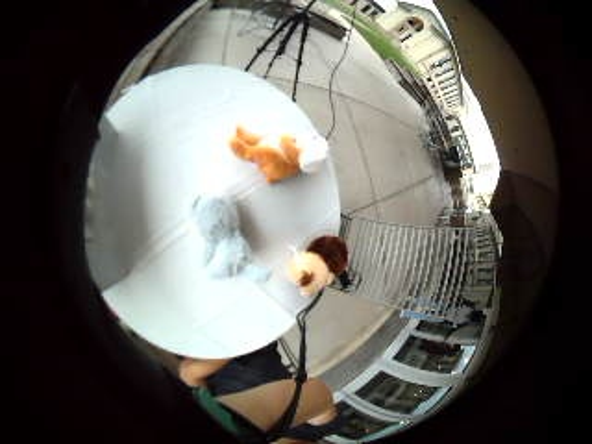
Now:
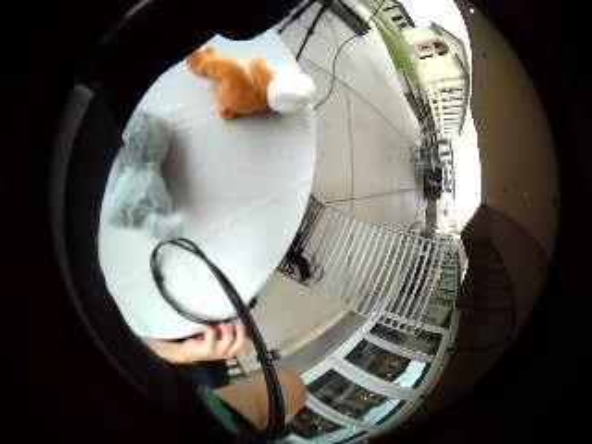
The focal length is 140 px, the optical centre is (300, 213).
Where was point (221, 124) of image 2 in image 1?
[267, 188]
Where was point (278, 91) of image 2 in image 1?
[307, 161]
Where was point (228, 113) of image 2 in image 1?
[272, 181]
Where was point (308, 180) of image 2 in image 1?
[336, 211]
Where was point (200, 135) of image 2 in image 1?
[257, 200]
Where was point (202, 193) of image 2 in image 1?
[268, 239]
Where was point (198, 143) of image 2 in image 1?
[258, 206]
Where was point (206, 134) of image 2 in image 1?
[261, 198]
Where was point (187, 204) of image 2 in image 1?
[260, 248]
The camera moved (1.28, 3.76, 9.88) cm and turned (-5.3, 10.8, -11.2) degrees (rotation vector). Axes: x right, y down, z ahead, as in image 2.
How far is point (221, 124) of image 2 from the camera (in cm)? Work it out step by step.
Match in image 1: (267, 188)
Lens distortion: too large to triangulate
Depth ≈ 16.6 cm
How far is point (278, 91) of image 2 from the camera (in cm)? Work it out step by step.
Match in image 1: (307, 161)
Lens distortion: too large to triangulate
Depth ≈ 14.3 cm
